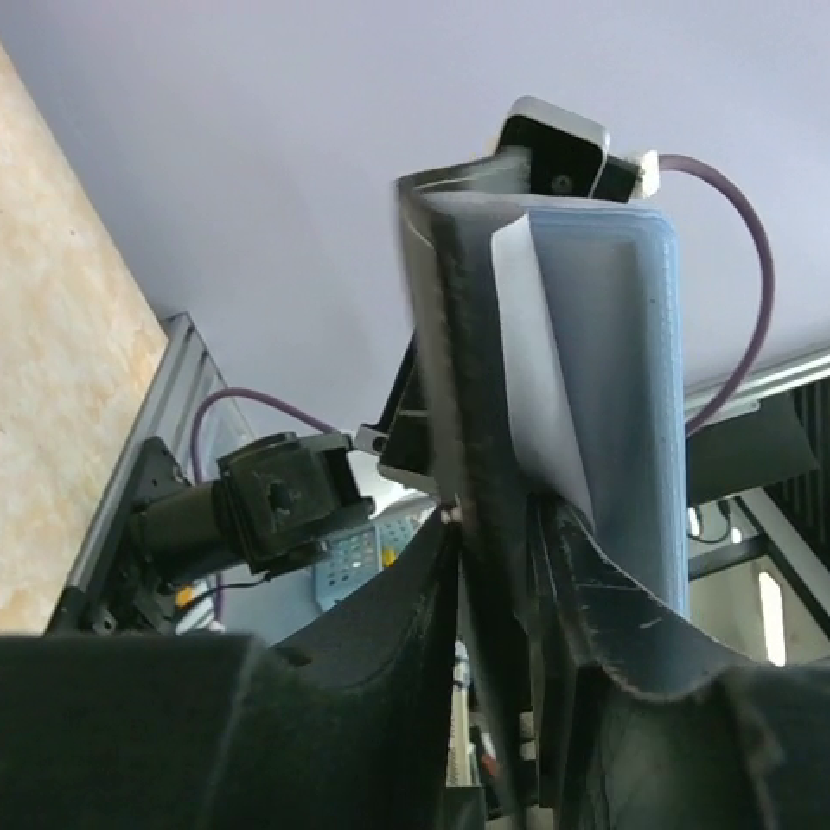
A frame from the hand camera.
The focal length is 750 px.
Q: Along whichever side is longest, how long is the white card located at x=535, y=355?
A: About 4.6 cm
Q: How far back from the lens is the grey-blue panel located at x=616, y=398?
A: About 13.5 cm
Q: At what distance from the camera does the white card located at x=535, y=355 appear?
A: About 12.8 cm
